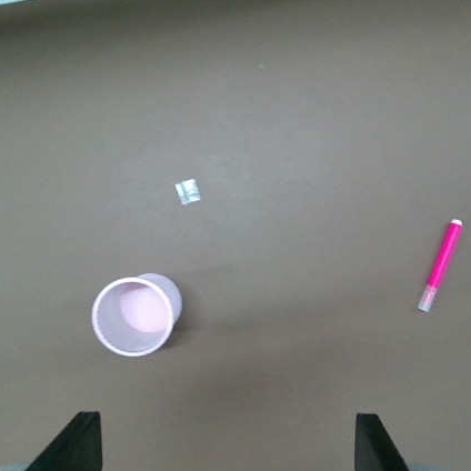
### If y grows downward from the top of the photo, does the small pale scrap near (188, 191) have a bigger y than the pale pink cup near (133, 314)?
no

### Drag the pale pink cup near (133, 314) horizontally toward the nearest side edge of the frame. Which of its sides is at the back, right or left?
right

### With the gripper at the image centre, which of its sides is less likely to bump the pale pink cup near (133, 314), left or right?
right

